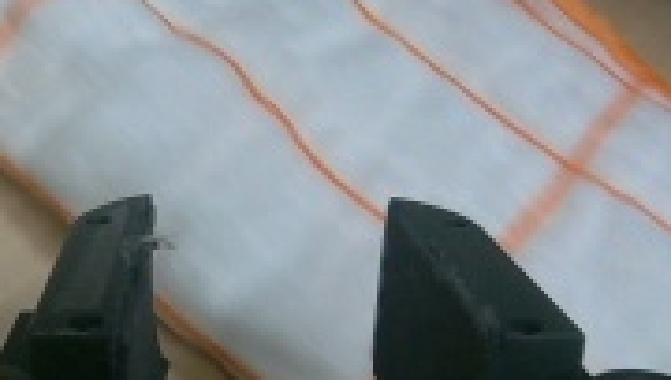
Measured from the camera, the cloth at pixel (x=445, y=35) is 190 millimeters away.
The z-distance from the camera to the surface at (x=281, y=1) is 179 millimeters.
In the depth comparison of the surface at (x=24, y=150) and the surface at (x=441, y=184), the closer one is the surface at (x=24, y=150).
